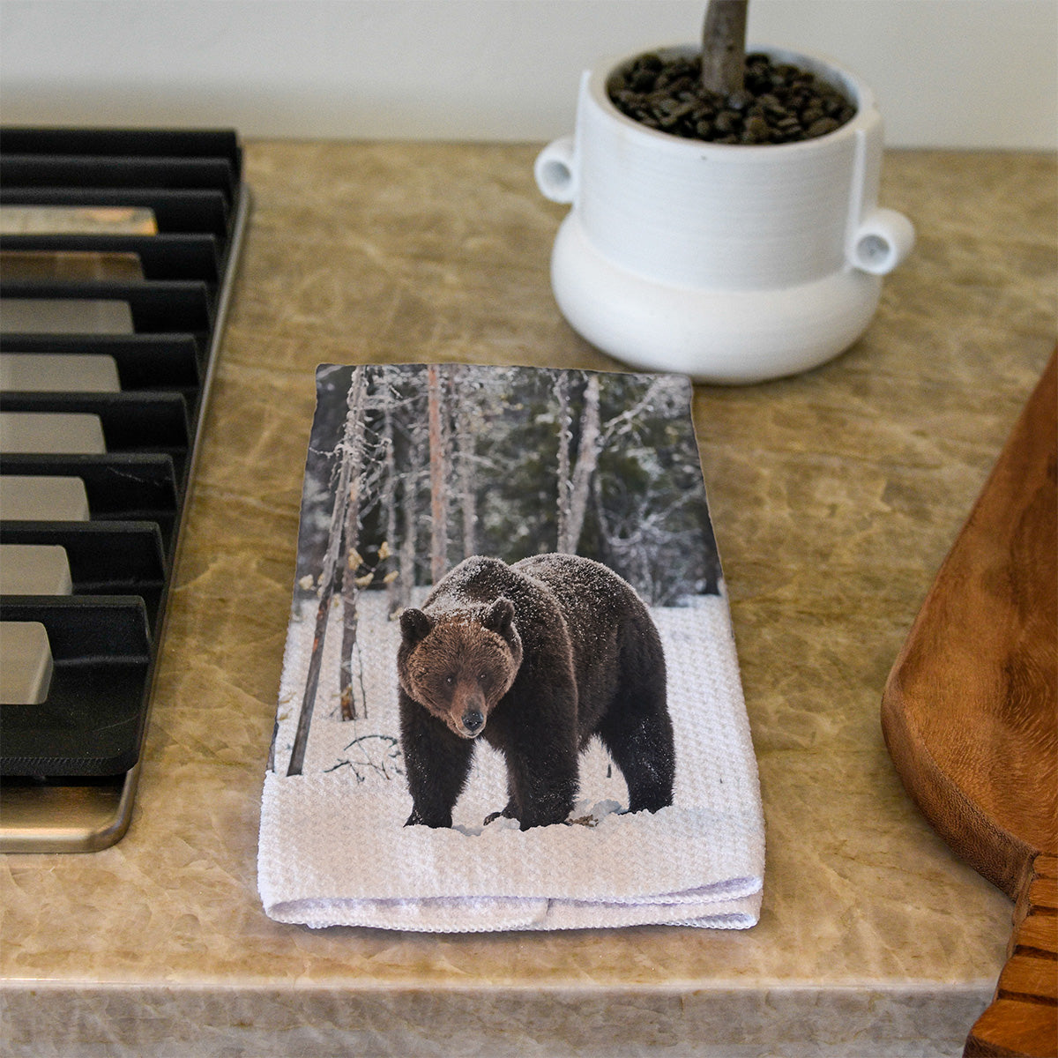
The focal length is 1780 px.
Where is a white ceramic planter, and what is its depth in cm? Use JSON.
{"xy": [719, 237], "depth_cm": 85.6}
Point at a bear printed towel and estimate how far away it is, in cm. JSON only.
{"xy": [508, 665], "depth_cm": 73.1}
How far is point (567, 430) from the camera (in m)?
0.847
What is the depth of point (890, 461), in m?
0.879
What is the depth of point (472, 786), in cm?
70.5
